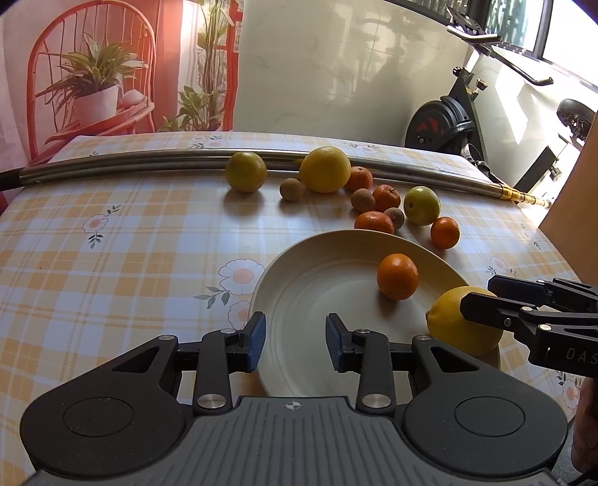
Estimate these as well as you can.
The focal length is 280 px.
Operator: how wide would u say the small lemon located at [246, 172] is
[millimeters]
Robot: The small lemon located at [246, 172]: about 47 millimeters.
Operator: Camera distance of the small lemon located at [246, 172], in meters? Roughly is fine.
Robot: Roughly 0.29 meters from the viewpoint.
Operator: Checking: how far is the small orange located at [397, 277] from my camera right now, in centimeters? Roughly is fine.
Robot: About 21 centimeters from the camera.
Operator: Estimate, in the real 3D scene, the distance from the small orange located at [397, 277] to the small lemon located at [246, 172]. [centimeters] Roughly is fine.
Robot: I'd say 19 centimeters.
